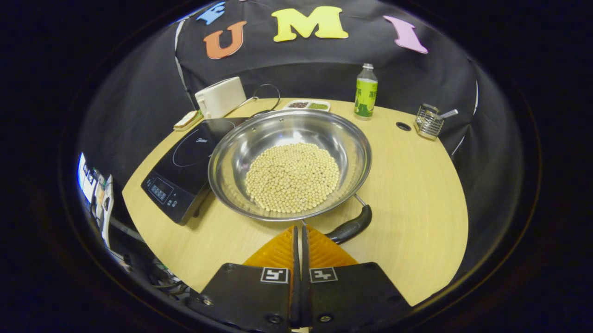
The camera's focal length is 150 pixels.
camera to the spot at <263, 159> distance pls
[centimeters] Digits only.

30.6

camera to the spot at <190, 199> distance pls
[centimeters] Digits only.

20.7

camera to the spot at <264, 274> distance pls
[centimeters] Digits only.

6.2

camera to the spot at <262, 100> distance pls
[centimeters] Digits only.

62.4

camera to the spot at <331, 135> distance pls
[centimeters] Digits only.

29.9

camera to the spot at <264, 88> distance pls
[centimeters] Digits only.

68.3

